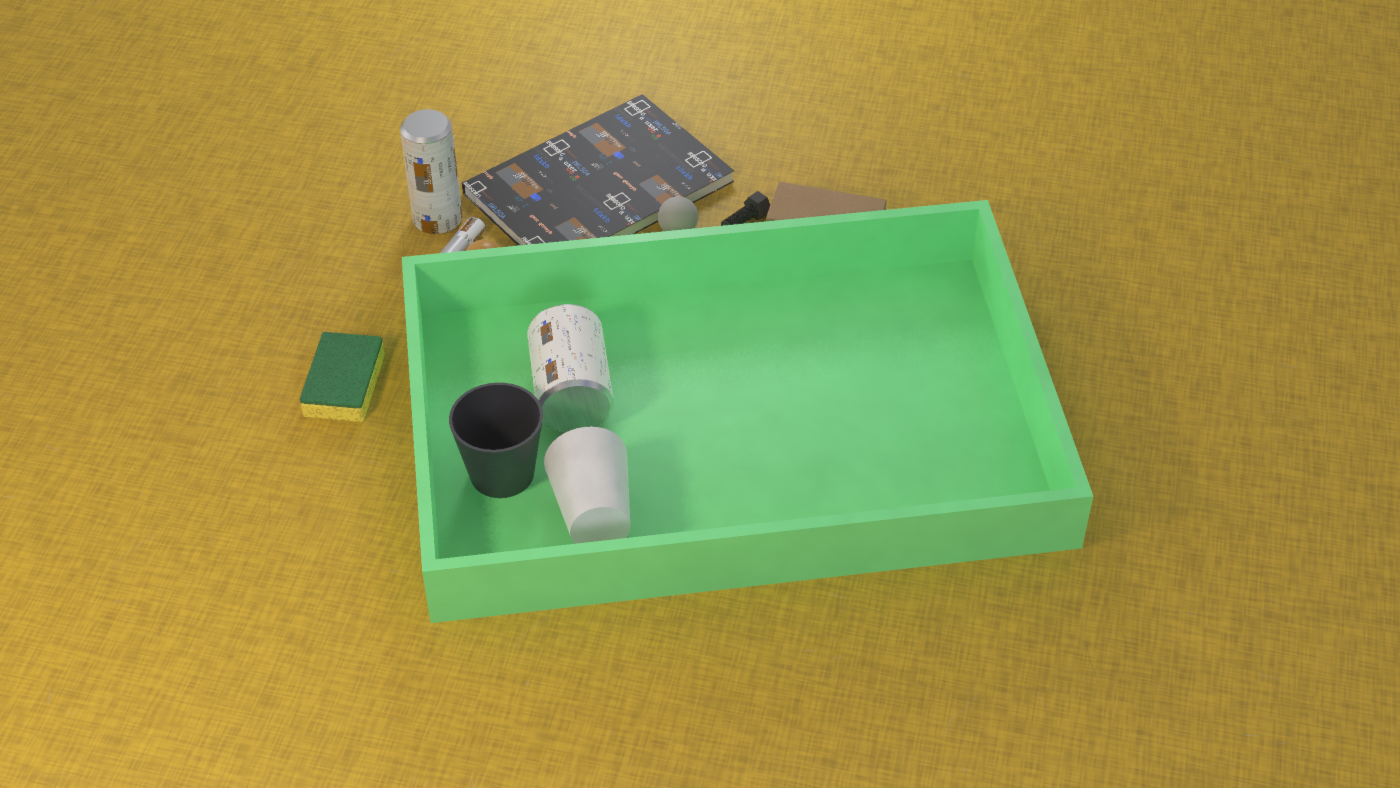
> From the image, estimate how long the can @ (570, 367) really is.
0.12 m
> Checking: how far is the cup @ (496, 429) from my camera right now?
1.94 m
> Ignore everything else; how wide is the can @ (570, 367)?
0.07 m
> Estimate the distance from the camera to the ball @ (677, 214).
2.14 m
